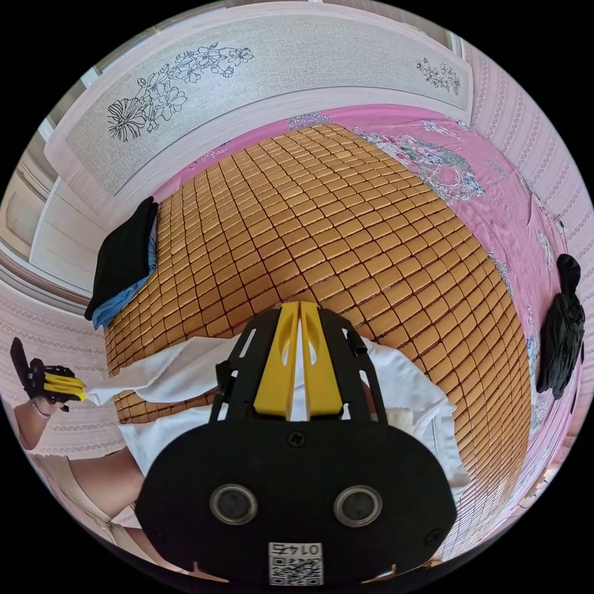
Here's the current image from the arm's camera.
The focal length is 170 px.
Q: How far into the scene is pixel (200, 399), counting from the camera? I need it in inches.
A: 8.1 inches
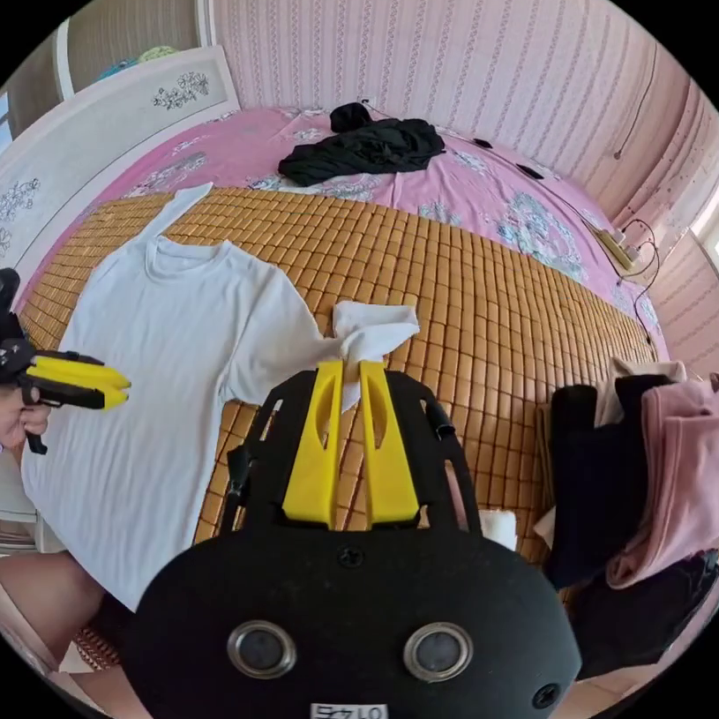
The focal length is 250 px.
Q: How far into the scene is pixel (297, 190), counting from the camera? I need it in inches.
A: 19.0 inches
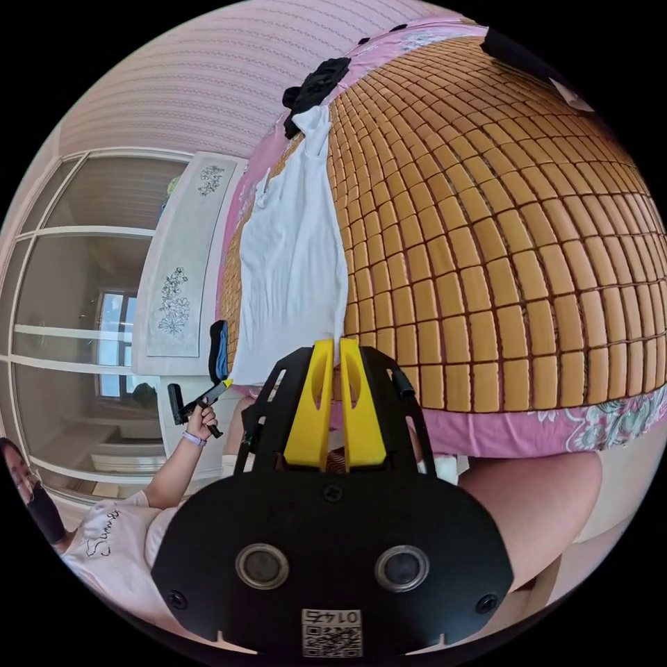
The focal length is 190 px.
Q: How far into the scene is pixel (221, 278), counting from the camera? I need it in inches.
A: 40.2 inches
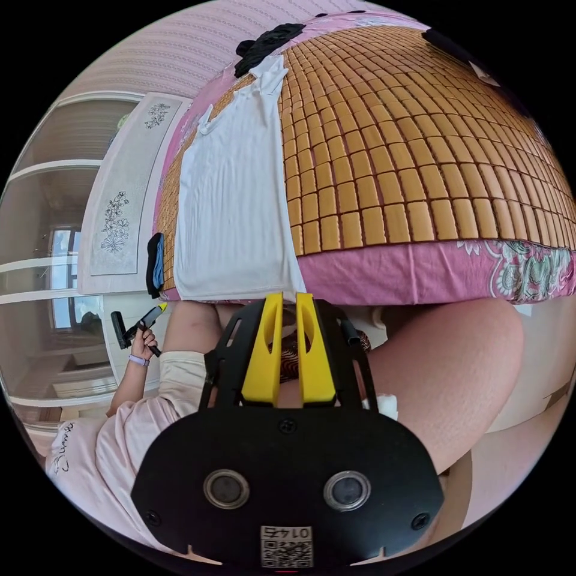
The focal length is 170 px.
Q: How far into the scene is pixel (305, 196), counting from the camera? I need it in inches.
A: 7.4 inches
